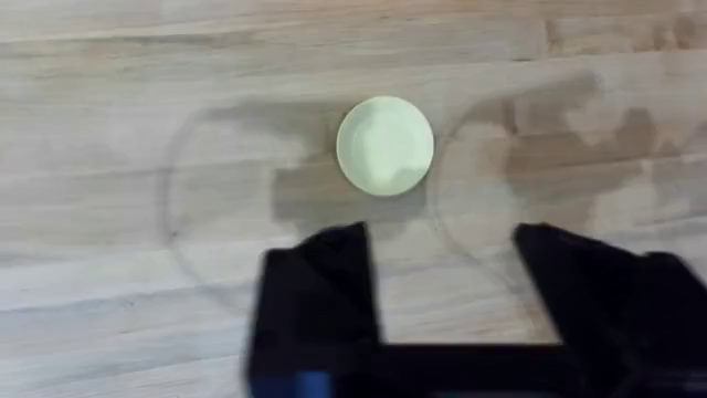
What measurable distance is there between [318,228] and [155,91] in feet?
0.76

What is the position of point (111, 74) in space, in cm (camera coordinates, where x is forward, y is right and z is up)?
(42.1, -25.0, 13.4)

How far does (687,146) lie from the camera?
21.18 inches

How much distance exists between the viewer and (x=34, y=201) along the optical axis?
424mm

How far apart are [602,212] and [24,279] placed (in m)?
0.69

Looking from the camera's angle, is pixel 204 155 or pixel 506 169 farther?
pixel 506 169

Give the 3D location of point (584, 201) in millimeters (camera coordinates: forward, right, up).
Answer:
(525, 306, 2)

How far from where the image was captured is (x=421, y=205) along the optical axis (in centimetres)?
49.1

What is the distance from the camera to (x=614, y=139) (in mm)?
520

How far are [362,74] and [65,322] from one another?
1.416 ft

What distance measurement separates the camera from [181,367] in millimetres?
471

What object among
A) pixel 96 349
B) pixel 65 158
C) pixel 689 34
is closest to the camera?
pixel 65 158

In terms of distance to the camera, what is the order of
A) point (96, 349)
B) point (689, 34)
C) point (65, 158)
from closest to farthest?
point (65, 158) → point (96, 349) → point (689, 34)

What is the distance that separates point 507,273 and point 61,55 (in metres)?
0.56

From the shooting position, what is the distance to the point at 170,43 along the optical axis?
42.5cm

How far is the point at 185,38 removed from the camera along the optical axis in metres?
0.43

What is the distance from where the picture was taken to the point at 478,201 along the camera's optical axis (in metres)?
0.50

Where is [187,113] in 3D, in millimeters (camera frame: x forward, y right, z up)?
(437, -177, 97)

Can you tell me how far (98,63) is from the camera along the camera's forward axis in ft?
1.37

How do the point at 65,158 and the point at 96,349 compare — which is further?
the point at 96,349

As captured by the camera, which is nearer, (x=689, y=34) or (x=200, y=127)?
(x=200, y=127)

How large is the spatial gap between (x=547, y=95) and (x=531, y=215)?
0.15m

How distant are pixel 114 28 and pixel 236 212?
22.8 centimetres
